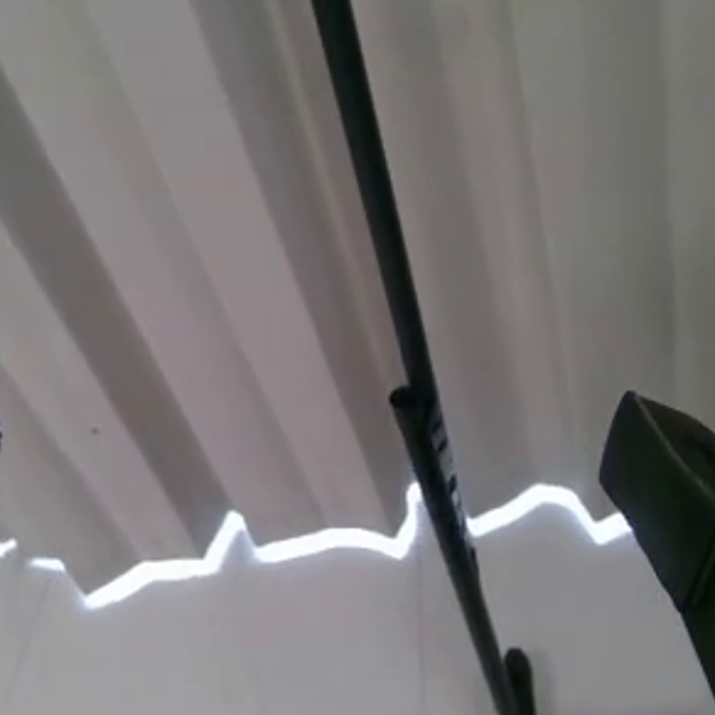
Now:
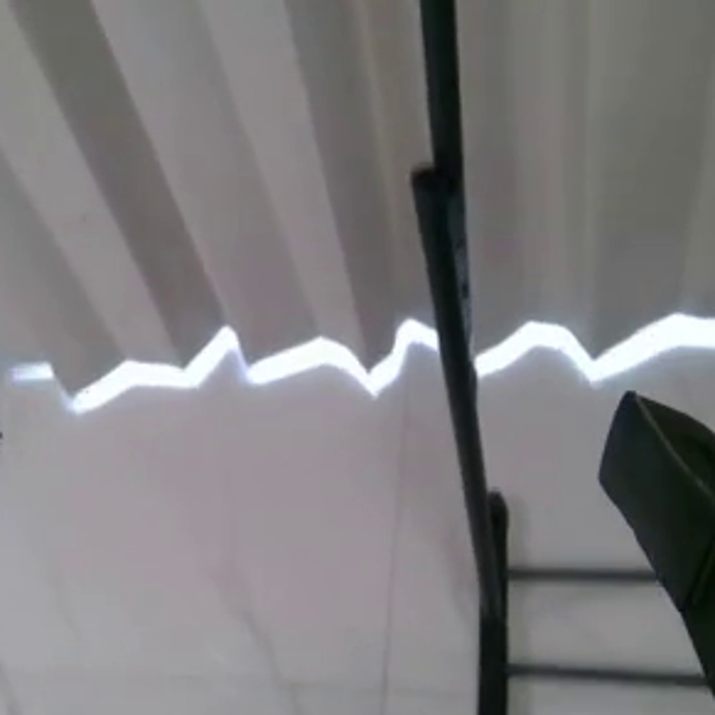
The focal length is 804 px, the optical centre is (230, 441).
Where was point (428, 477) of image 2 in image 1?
[449, 636]
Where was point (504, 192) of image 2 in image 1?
[486, 363]
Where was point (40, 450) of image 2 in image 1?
[61, 645]
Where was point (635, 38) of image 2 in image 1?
[583, 228]
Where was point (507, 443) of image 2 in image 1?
[522, 595]
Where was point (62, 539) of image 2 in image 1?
out of view
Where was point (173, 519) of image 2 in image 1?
[200, 697]
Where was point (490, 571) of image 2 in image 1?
out of view
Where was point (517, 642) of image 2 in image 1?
out of view
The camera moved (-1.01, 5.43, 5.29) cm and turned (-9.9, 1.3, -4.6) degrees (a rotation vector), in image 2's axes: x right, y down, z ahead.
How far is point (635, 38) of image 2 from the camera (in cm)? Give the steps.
In image 1: (583, 228)
Lens distortion: too large to triangulate
Estimated depth ≈ 86.6 cm
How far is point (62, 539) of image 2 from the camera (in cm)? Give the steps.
In image 1: out of view, so can't triangulate
Estimated depth ≈ 134.2 cm
